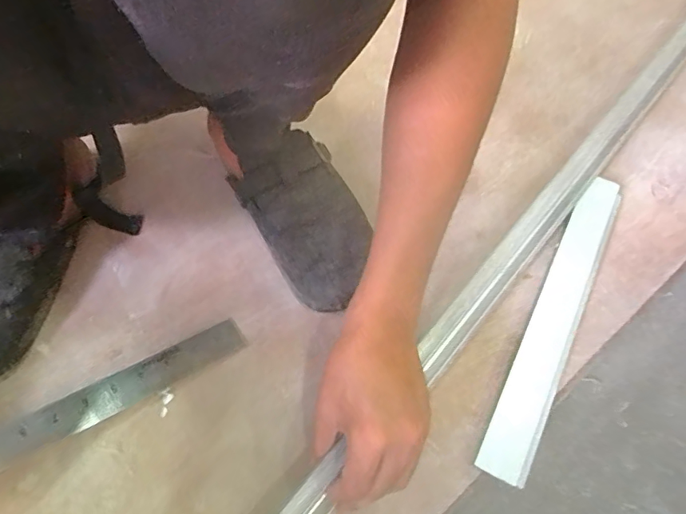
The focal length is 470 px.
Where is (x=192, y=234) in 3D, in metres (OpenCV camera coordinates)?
(-0.172, -0.026, 0.533)

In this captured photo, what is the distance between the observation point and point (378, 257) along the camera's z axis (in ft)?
1.115

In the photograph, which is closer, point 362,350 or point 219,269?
point 362,350

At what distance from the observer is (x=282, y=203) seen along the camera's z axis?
1.564 feet

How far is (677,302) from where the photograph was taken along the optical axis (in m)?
0.530

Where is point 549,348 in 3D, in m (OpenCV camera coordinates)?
(0.195, 0.087, 0.443)

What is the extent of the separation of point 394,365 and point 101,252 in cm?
36.9

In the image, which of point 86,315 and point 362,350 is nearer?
point 362,350

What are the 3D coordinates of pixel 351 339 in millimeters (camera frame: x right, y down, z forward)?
(6, 60, 340)

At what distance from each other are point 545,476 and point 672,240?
292 millimetres

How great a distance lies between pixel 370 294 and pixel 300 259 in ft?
0.481

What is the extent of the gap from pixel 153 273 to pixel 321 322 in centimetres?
19.4

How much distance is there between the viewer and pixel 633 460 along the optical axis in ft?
1.490

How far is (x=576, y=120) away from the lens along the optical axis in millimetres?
591

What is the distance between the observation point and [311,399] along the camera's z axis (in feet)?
1.464

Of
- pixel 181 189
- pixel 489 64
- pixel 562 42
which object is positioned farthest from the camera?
pixel 562 42

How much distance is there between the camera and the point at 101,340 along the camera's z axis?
0.476 m

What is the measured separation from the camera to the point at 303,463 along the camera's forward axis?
16.57 inches

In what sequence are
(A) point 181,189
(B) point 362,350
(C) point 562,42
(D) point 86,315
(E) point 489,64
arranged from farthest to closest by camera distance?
(C) point 562,42, (A) point 181,189, (D) point 86,315, (B) point 362,350, (E) point 489,64

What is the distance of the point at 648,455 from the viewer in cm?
45.6

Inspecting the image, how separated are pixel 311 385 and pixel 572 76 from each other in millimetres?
544

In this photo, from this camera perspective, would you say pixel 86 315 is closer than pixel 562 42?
Yes

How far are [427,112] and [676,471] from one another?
426 mm
